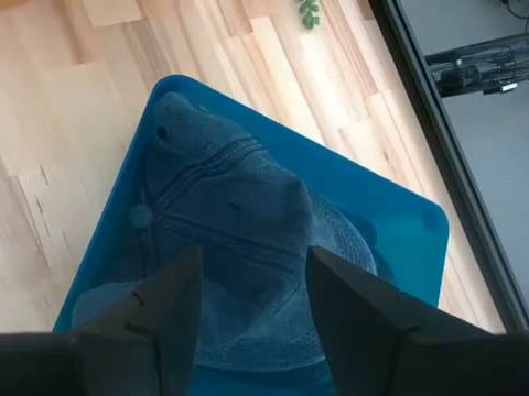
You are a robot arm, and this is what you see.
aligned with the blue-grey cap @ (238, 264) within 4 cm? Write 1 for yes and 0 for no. 0
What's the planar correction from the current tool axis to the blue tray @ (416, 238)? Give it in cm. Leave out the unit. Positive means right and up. +15.2, -8.1
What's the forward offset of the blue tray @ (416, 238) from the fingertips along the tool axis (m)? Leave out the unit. 0.176
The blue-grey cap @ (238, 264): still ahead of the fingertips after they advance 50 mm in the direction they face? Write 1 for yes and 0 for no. 1
